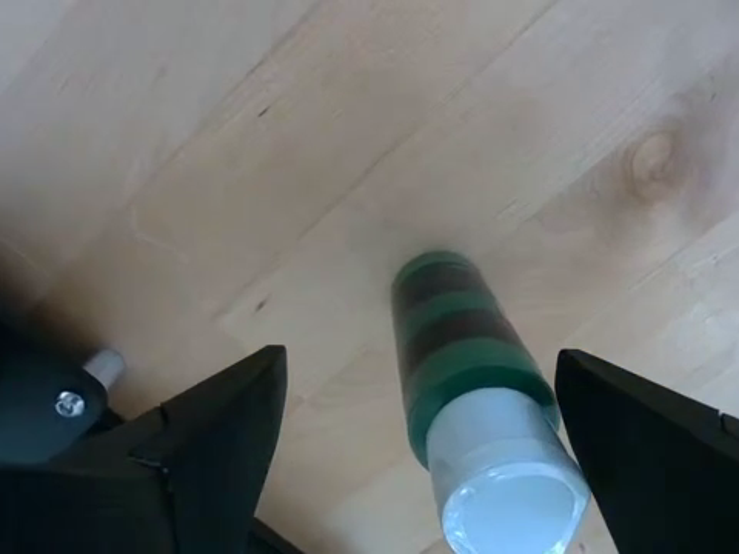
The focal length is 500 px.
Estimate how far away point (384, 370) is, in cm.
18.9
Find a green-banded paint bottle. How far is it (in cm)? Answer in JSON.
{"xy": [464, 354], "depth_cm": 10.9}
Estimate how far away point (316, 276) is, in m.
0.174
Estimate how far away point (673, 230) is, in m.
0.172
